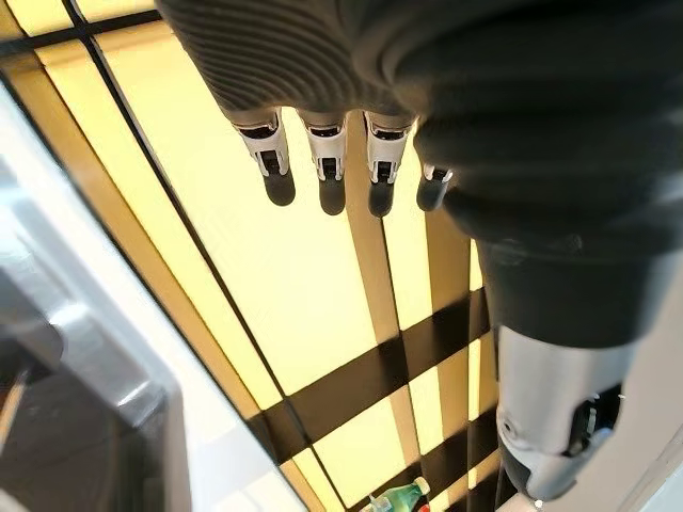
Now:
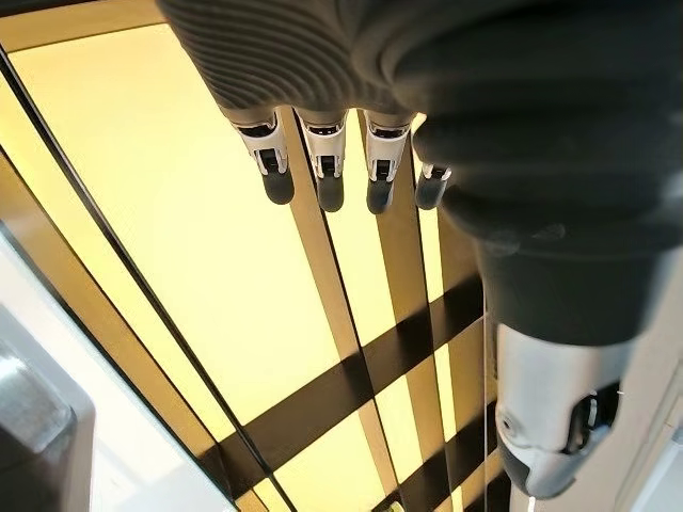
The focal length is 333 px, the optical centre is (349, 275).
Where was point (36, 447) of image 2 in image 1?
[134, 421]
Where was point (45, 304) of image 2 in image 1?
[140, 295]
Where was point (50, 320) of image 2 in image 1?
[145, 310]
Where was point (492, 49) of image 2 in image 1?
on the gripper
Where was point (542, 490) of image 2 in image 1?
on the gripper
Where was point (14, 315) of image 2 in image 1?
[120, 308]
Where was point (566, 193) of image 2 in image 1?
on the gripper
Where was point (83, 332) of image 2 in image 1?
[168, 318]
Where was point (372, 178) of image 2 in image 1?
on the gripper
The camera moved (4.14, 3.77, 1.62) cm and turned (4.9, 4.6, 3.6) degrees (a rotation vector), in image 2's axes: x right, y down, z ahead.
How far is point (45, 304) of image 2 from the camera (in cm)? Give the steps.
In image 1: (140, 295)
Lens distortion: small
Without the rotation = (140, 295) rotated by (-4.9, -4.6, -3.6) degrees = (101, 341)
Shift in x = 101 − 45 = 56 px
Pixels from centre = 101 − 349 = -248 px
Depth = (focal length × move right − pixels from centre × move ahead) ÷ shift = (333 × 4.14 − (-248) × 1.62) ÷ 56 = (1378.62 − (-401.76)) ÷ 56 = 1780.38 ÷ 56 = 31.8 cm
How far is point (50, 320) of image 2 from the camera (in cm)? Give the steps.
In image 1: (145, 310)
Lens distortion: small
Without the rotation = (145, 310) rotated by (-4.9, -4.6, -3.6) degrees = (107, 357)
Shift in x = 107 − 50 = 57 px
Pixels from centre = 107 − 349 = -242 px
Depth = (focal length × move right − pixels from centre × move ahead) ÷ shift = (333 × 4.14 − (-242) × 1.62) ÷ 57 = (1378.62 − (-392.04)) ÷ 57 = 1770.66 ÷ 57 = 31.1 cm
